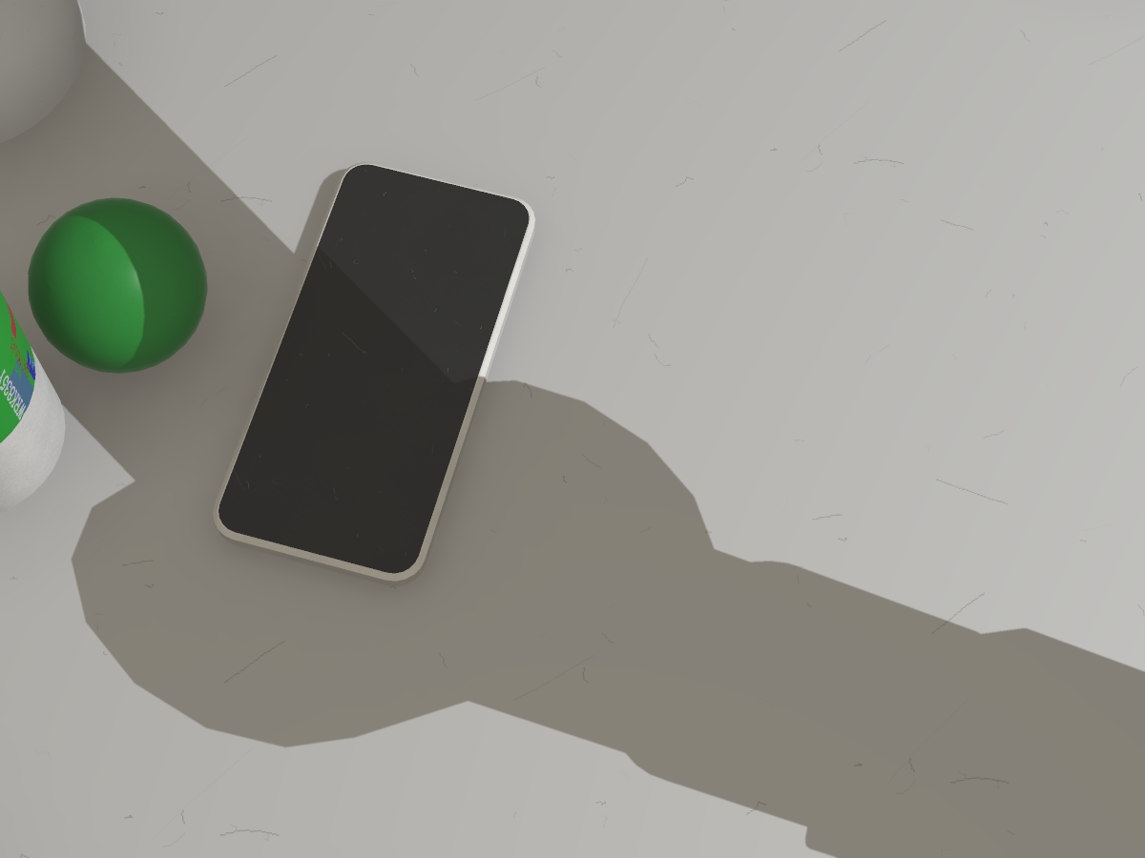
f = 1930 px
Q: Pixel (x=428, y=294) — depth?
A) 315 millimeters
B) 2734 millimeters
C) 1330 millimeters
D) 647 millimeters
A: D
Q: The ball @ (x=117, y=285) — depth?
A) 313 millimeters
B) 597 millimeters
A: B
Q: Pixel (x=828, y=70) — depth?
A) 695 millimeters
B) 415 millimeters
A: A
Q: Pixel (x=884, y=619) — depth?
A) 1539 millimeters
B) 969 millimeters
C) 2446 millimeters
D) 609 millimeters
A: D
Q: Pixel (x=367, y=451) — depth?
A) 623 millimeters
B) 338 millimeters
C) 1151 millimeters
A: A
